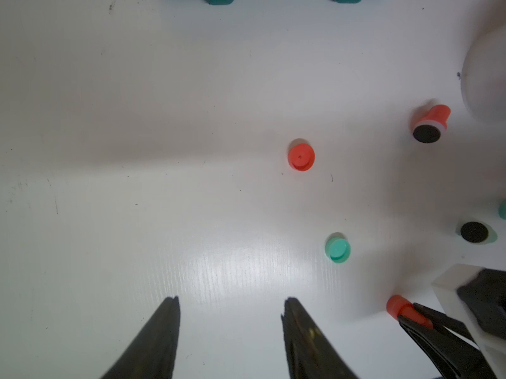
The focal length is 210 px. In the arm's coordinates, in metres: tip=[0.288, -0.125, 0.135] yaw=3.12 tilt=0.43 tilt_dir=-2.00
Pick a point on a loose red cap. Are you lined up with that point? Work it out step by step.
Loose red cap: at (301, 157)
Where the gripper would land: (209, 232)
Offset right in the picture ≈ 0.094 m
Offset up in the picture ≈ 0.072 m
Picture right, in the arm's axes = (cos(yaw), sin(yaw)) = (cos(3.12), sin(3.12)) = (-1.000, 0.022)
Picture up, in the arm's axes = (-sin(yaw), cos(yaw)) = (-0.022, -1.000)
Move = offset right × picture right + offset up × picture up = 0.094 × (-1.000, 0.022) + 0.072 × (-0.022, -1.000) = (-0.096, -0.070) m
New position = tip + move = (0.288, -0.125) + (-0.096, -0.070) = (0.192, -0.195) m
Distance to move = √((-0.096)² + (-0.070)²) = 0.119 m
Lined up (within 0.02 m)? 0.119 ≥ 0.02, so no
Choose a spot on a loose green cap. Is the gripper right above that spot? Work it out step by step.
Loose green cap: at (338, 249)
Where the gripper would land: (209, 232)
Offset right in the picture ≈ 0.143 m
Offset up in the picture ≈ -0.024 m
Picture right, in the arm's axes = (cos(yaw), sin(yaw)) = (cos(3.12), sin(3.12)) = (-1.000, 0.022)
Picture up, in the arm's axes = (-sin(yaw), cos(yaw)) = (-0.022, -1.000)
Move = offset right × picture right + offset up × picture up = 0.143 × (-1.000, 0.022) + (-0.024) × (-0.022, -1.000) = (-0.142, 0.027) m
New position = tip + move = (0.288, -0.125) + (-0.142, 0.027) = (0.146, -0.098) m
Distance to move = √((-0.142)² + 0.027²) = 0.145 m
Lined up (within 0.02 m)? 0.145 ≥ 0.02, so no
